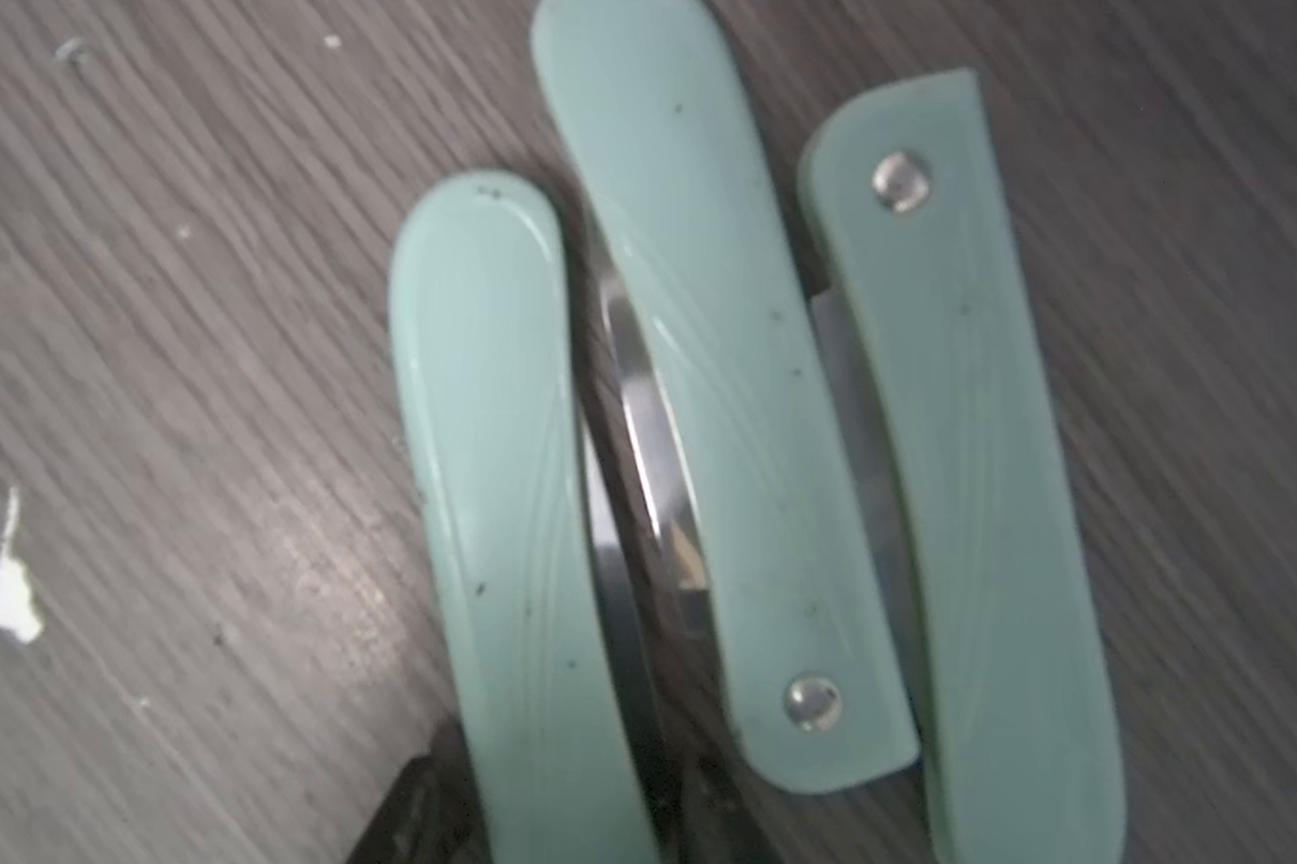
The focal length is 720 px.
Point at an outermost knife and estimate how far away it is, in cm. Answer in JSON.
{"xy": [500, 533], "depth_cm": 8.2}
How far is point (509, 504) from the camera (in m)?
0.08
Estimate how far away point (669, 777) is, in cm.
9.2
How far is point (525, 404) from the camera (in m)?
0.08
